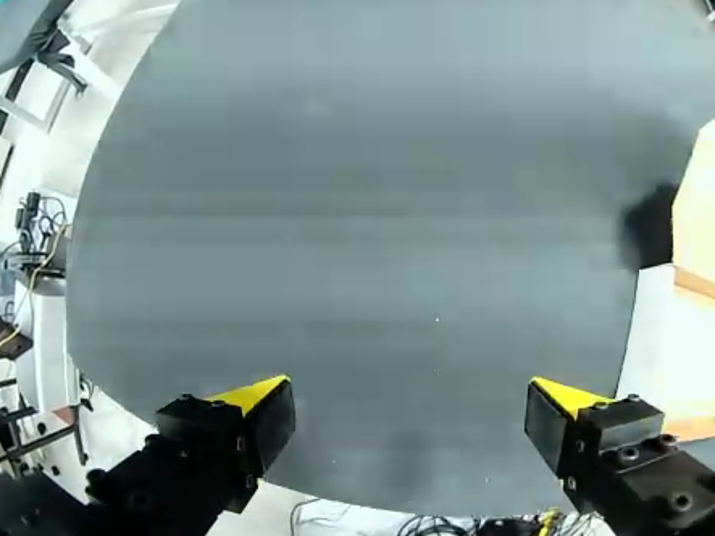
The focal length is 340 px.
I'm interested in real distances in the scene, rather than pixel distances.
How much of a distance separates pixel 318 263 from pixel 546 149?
0.639ft

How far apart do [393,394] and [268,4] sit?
364 mm

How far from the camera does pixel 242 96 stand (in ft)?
0.806

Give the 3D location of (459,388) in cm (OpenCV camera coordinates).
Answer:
(6.9, 8.5, 22.0)

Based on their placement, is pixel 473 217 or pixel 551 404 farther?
pixel 473 217

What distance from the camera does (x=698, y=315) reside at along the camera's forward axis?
20.1 centimetres

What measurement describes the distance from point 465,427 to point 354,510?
0.886m

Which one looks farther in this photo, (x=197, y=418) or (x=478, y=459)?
(x=478, y=459)

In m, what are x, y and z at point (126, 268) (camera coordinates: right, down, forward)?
(-0.199, 0.002, 0.243)

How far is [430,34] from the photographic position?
24.0 cm

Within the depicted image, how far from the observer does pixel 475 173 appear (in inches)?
9.00

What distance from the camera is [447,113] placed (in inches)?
9.19

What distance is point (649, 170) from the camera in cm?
21.8

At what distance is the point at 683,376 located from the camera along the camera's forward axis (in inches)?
7.80

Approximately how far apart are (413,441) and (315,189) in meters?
0.192

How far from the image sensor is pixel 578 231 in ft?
0.722

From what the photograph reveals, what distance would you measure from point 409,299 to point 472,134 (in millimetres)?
131

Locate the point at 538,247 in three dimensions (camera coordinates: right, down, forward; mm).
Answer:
(130, -15, 222)

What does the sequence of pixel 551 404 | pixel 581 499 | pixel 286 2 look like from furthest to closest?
pixel 286 2 → pixel 551 404 → pixel 581 499

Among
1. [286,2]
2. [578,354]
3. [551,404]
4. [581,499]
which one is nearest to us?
[581,499]

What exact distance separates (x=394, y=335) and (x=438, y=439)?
0.085 metres

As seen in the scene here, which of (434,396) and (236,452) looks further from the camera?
(434,396)

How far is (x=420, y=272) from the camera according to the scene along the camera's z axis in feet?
0.744
